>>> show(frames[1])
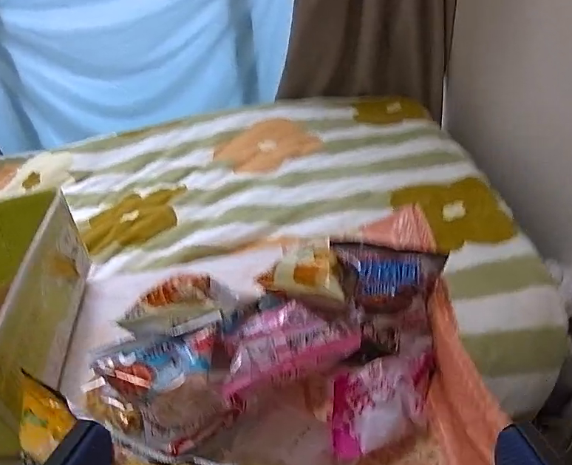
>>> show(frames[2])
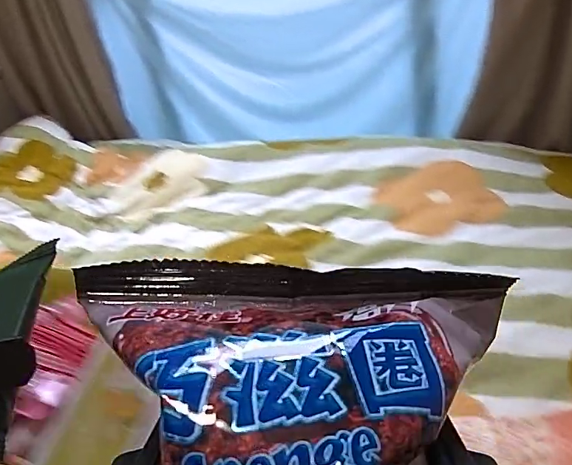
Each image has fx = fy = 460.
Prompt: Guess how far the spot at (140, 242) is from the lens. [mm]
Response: 1047 mm

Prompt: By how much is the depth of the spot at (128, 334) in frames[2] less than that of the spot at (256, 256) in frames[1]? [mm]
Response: 496 mm

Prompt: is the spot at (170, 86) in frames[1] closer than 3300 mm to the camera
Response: yes

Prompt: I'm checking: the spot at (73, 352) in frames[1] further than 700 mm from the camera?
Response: no

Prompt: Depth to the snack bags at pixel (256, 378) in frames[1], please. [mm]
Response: 360 mm

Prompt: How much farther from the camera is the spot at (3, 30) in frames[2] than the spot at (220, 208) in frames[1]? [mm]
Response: 420 mm

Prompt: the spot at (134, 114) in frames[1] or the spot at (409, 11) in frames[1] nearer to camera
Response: the spot at (409, 11) in frames[1]

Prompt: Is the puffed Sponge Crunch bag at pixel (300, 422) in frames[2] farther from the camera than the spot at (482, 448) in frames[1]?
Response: no

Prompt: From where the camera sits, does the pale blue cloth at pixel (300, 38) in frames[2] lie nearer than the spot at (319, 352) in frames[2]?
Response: no

